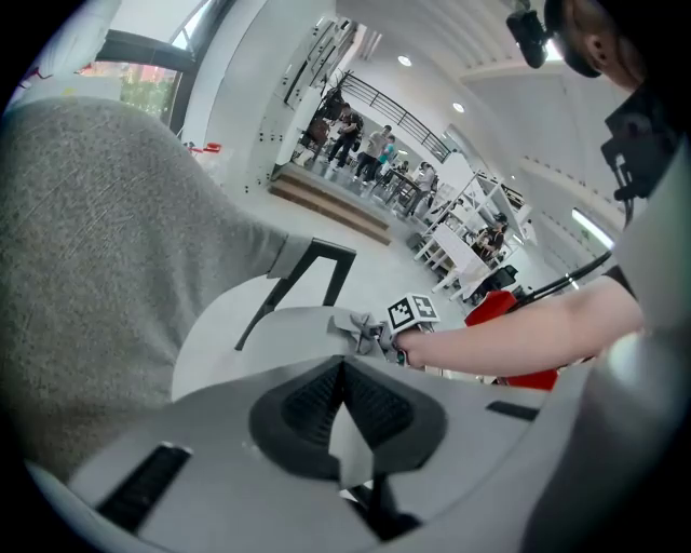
- distance camera the cloth at (x=362, y=332)
1: 11.2 inches
2: 16.7 inches
- 2
- Looking at this photo, would you say the surface at (x=195, y=220) is nearer to the camera than the seat at (x=282, y=336)?
1: No
2: Yes
- 2
- Would you say the surface at (x=414, y=335) is behind the surface at (x=405, y=269), depth-wise, from the camera's view?
1: No
2: Yes
- 1
- For this image, is the surface at (x=279, y=226) less than 7 inches away from the camera?
1: No
2: Yes
- 1
